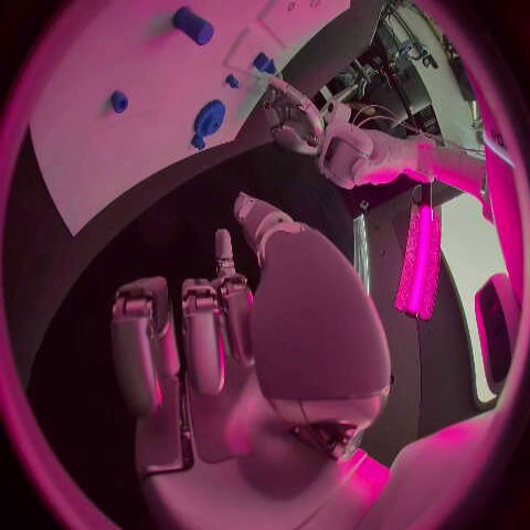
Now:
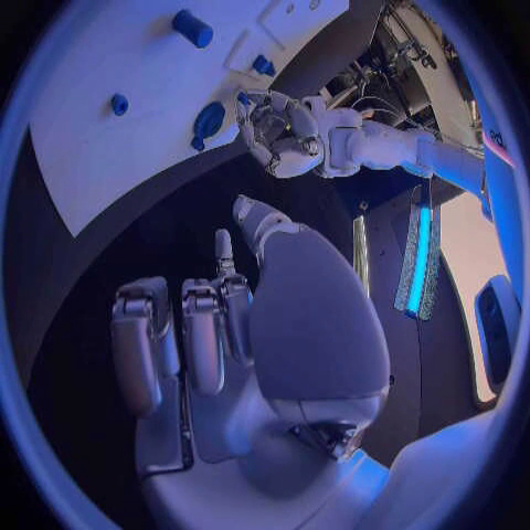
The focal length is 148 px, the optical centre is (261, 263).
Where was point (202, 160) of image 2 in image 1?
[202, 159]
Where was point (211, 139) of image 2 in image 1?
[211, 137]
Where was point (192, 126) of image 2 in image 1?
[193, 124]
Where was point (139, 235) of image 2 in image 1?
[139, 234]
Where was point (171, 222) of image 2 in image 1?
[171, 221]
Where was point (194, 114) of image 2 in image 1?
[195, 112]
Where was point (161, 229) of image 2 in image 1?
[161, 228]
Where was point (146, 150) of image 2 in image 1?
[145, 148]
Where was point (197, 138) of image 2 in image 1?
[197, 136]
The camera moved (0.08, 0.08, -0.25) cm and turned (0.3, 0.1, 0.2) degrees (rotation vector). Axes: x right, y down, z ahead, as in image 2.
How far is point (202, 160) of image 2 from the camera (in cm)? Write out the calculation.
Same point in image 1: (202, 159)
Lens distortion: too large to triangulate
Estimated depth: about 34.7 cm
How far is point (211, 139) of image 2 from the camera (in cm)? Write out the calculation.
Same point in image 1: (211, 137)
Lens distortion: too large to triangulate
Estimated depth: about 26.6 cm
